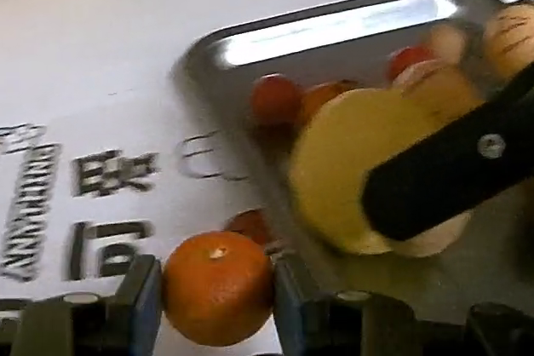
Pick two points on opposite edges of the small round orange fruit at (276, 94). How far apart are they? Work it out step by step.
Real span ≈ 2.4 cm
Edges: (276, 74), (276, 126)
Apparent span = 126 - 74 = 52 px
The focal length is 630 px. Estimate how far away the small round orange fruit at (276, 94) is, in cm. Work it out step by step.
Distance from the camera = focal length * real span / apparent span = 630 * 2.4 / 52 = 29.1 cm
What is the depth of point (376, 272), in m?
0.214
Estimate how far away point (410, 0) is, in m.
0.371
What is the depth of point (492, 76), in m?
0.312
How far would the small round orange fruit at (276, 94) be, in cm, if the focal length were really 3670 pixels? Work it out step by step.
Distance from the camera = focal length * real span / apparent span = 3670 * 2.4 / 52 = 169.4 cm
